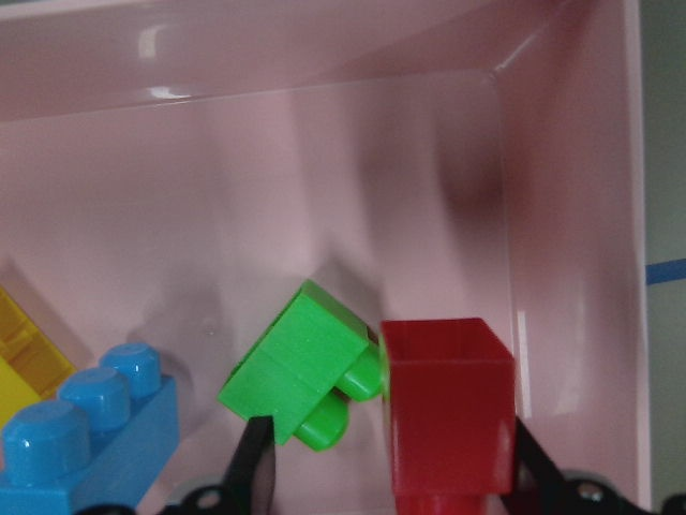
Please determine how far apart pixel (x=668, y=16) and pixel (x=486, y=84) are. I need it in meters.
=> Straight line: 0.091 meters.
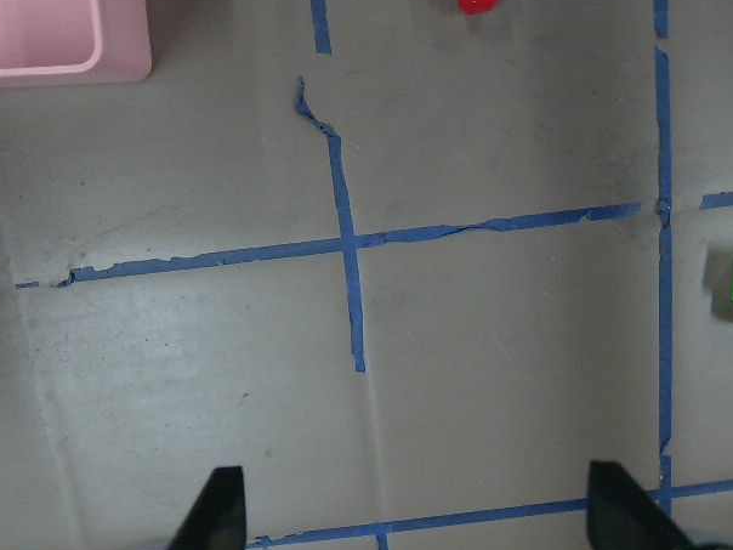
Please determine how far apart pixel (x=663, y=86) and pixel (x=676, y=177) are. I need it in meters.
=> Straight line: 0.067 meters.
